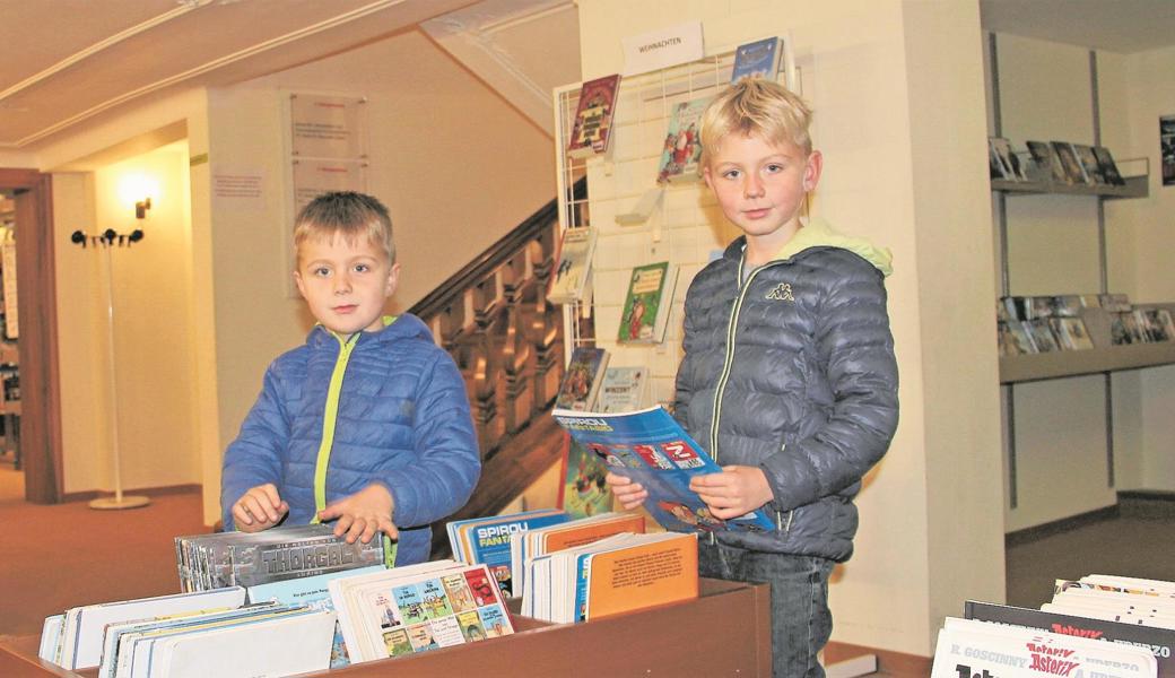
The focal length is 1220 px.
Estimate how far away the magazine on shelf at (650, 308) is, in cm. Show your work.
Edge pixels: (655, 262), (639, 344)
True size ≈ 25.8 cm
Apparent size = √((655 − 639)² + (344 − 262)²) = 84 px
Distance from the camera = focal length × true size / apparent size = 1220 × 25.8 / 84 = 374.7 cm
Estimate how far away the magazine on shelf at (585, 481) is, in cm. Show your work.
Edge pixels: (575, 440), (575, 517)
True size ≈ 25.3 cm
Apparent size = 517 − 440 = 77 px
Distance from the camera = focal length × true size / apparent size = 1220 × 25.3 / 77 = 400.9 cm
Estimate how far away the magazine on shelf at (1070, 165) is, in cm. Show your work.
Edge pixels: (1057, 141), (1079, 183)
True size ≈ 23.5 cm
Apparent size = √((1079 − 1057)² + (183 − 141)²) = 47 px
Distance from the camera = focal length × true size / apparent size = 1220 × 23.5 / 47 = 610.0 cm
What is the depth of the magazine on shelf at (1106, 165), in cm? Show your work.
Edge pixels: (1097, 146), (1117, 185)
True size ≈ 23.0 cm
Apparent size = √((1117 − 1097)² + (185 − 146)²) = 44 px
Distance from the camera = focal length × true size / apparent size = 1220 × 23.0 / 44 = 637.7 cm
